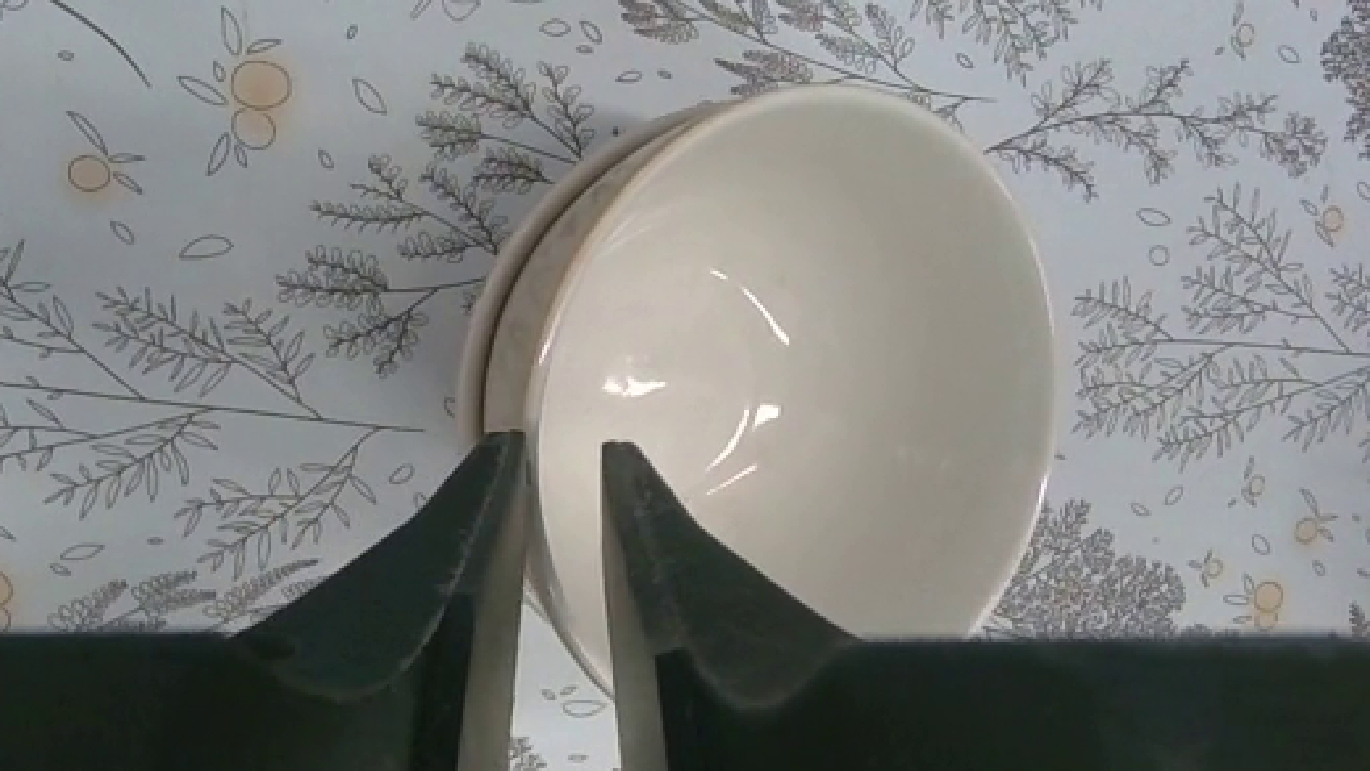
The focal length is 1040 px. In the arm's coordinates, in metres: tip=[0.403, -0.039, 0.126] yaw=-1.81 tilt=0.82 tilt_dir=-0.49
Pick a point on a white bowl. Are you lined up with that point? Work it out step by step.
White bowl: pixel (798, 301)
Spot straight below the gripper: (452, 372)
Offset right in the image ≈ 0.065 m
Offset up in the image ≈ 0.020 m
Image right, in the arm's axes = (cos(yaw), sin(yaw)) = (cos(-1.81), sin(-1.81)) = (-0.237, -0.972)
Image up, in the arm's axes = (-sin(yaw), cos(yaw)) = (0.972, -0.237)
Move = offset right · image right + offset up · image up = 0.065 · (-0.237, -0.972) + 0.020 · (0.972, -0.237) = (0.004, -0.068) m
New position = tip + move = (0.403, -0.039) + (0.004, -0.068) = (0.407, -0.107) m
Length of the move = √(0.004² + (-0.068)²) = 0.068 m
Lined up (within 0.02 m)? 0.068 ≥ 0.02, so no
